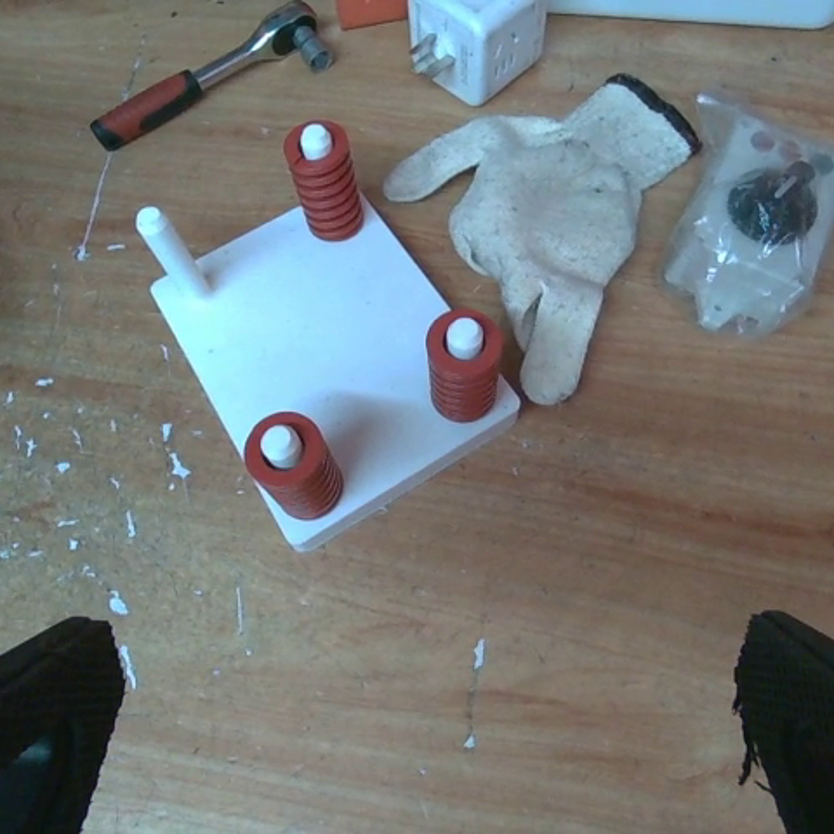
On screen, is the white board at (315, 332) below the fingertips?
no
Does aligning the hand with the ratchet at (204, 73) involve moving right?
no
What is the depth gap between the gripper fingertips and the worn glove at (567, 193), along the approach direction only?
28.9 cm
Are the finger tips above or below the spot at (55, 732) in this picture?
above
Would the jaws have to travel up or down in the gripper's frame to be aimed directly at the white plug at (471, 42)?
up
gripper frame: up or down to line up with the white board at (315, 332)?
down
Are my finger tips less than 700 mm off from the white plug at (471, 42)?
yes
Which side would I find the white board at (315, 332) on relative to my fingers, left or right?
left
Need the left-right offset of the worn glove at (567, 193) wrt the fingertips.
6.8 cm right
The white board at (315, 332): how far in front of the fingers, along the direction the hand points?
23.6 cm
